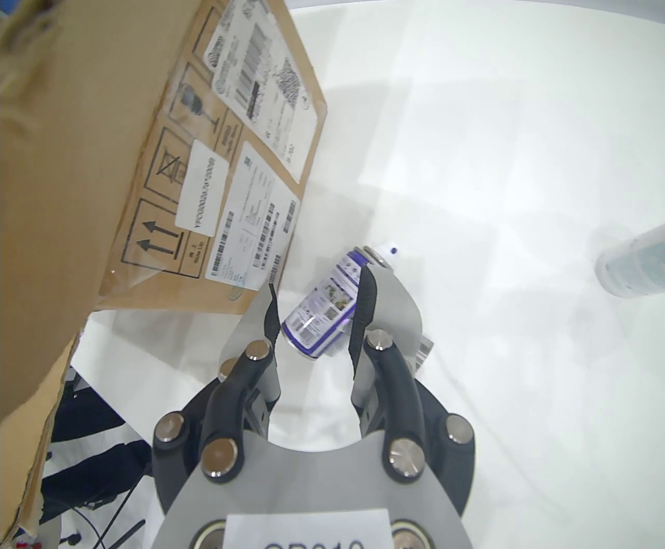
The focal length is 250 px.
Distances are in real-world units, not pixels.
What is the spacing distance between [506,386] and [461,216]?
13.8 cm

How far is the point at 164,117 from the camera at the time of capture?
11.8cm

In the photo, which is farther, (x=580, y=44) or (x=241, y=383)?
(x=580, y=44)

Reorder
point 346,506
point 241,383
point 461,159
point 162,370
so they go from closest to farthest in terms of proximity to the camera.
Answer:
point 346,506, point 241,383, point 461,159, point 162,370

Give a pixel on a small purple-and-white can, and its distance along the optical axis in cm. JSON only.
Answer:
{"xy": [318, 305], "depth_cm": 19.5}

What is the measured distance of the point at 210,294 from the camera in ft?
0.594

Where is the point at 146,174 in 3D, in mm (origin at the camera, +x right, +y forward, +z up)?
(-88, 118, 47)

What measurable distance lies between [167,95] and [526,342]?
0.276 m

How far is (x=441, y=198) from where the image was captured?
0.220 metres

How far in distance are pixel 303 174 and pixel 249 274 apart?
0.387 ft

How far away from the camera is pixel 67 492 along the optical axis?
69.4cm

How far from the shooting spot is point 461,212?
213 millimetres

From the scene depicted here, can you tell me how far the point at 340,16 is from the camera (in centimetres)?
29.2

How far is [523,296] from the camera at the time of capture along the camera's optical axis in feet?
0.620

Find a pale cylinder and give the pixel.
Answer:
(632, 268)

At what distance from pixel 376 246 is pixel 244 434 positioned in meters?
0.192

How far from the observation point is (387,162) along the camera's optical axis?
0.792ft

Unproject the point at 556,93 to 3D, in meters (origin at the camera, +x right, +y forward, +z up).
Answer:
(0.199, 0.199, 0.156)

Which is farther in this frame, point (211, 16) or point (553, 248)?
point (553, 248)
